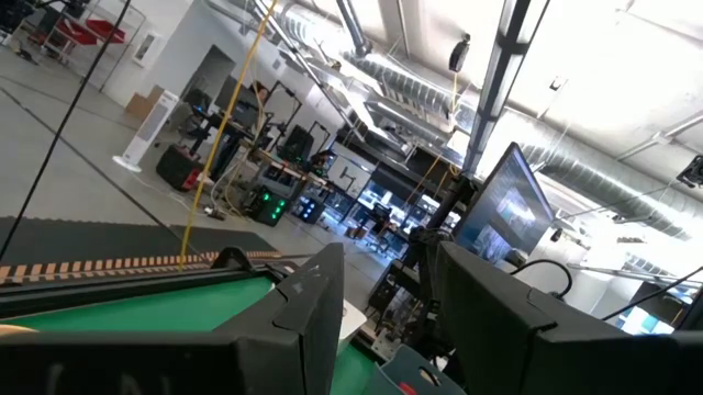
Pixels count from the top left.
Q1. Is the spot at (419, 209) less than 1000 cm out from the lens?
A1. Yes

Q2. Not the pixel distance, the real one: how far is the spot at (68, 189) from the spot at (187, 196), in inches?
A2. 53.7 in

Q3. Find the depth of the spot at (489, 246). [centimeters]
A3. 129.3 cm

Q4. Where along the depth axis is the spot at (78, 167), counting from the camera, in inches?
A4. 113.6 in

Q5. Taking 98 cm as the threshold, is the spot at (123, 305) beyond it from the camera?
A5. No

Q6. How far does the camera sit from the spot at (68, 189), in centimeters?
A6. 246.7 cm

